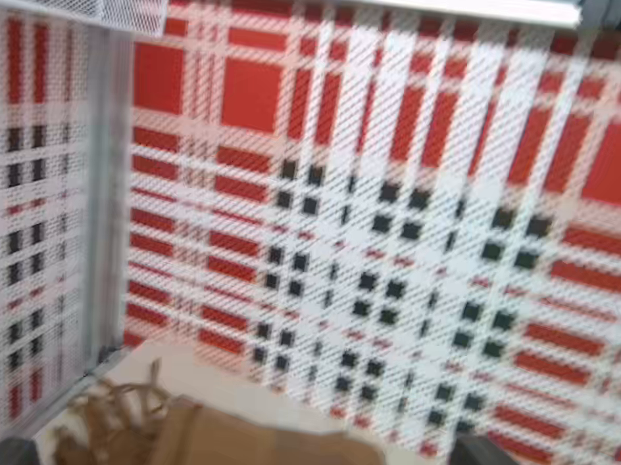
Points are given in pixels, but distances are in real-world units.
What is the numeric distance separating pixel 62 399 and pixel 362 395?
35.5cm

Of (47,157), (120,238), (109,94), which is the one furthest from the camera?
(120,238)

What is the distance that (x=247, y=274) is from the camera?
56.3 cm

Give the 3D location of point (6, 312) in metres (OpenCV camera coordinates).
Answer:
(-0.339, 0.085, 0.451)

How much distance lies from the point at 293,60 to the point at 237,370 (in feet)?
1.19

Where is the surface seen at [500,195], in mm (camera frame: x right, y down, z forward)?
(185, -36, 478)

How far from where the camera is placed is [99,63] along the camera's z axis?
1.624 ft

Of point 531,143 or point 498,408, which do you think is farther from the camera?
point 498,408

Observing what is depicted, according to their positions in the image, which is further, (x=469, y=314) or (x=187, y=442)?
(x=469, y=314)

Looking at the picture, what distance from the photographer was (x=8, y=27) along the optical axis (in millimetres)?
375

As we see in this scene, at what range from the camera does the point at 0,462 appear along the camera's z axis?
0.08 m

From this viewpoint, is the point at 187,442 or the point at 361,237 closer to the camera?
the point at 187,442

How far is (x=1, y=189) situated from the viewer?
40.9cm

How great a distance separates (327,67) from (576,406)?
42.5 centimetres

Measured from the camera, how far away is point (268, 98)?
49.4cm

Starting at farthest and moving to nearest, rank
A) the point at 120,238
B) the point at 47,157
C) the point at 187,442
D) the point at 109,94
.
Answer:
the point at 120,238 → the point at 109,94 → the point at 47,157 → the point at 187,442

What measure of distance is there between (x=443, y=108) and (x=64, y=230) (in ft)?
1.49

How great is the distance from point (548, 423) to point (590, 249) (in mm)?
189

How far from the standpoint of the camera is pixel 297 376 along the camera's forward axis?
588 millimetres

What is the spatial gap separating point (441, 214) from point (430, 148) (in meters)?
0.07

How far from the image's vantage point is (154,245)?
0.58 m

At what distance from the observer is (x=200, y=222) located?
0.56 m

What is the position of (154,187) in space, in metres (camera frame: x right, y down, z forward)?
(-0.206, -0.056, 0.554)
